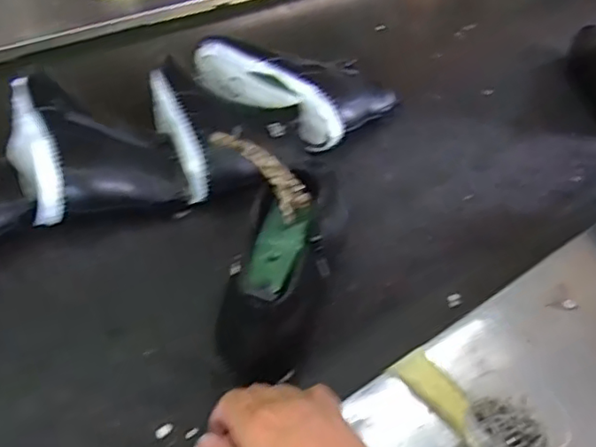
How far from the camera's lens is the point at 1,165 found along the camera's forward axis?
0.636 m

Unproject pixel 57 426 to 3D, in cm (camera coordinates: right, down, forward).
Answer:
(-18.6, 15.6, 46.3)

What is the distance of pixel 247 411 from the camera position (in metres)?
0.393

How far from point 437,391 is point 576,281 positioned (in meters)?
0.198

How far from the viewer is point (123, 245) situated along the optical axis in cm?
58.3

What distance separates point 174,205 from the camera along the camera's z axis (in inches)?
24.85

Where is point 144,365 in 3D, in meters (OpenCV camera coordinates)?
(-0.128, 0.118, 0.504)

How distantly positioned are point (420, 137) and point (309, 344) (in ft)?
1.224

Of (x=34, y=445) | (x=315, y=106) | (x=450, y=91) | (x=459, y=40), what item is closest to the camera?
(x=34, y=445)

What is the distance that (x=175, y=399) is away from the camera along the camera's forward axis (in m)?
0.485

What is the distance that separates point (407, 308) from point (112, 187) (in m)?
0.308

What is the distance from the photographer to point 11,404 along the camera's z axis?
1.547ft

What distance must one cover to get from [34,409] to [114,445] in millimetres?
74

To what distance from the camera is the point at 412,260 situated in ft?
1.963

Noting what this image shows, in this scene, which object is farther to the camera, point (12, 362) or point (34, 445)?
point (12, 362)

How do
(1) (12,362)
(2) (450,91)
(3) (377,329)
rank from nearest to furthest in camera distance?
(1) (12,362) < (3) (377,329) < (2) (450,91)

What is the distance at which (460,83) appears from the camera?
0.882m

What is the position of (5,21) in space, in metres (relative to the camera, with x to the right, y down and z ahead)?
(-0.445, -0.308, 0.909)

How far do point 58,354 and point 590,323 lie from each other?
1.477ft

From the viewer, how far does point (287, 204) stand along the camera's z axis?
0.454 meters

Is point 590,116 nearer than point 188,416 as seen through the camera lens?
No

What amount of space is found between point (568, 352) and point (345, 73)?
435 mm

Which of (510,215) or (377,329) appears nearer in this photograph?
(377,329)
